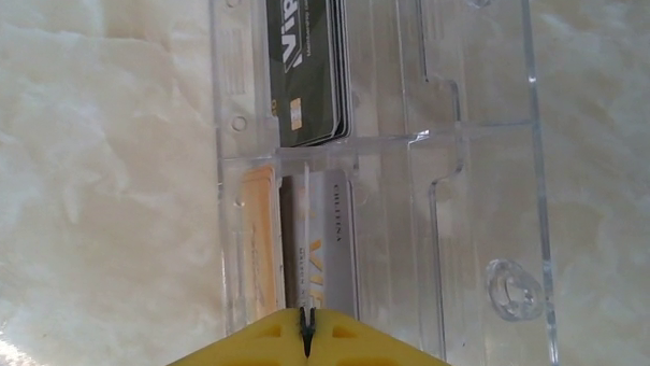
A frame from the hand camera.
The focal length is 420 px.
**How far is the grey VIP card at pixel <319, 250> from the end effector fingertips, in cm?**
4.9

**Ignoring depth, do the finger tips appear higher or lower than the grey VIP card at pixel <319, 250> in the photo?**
lower

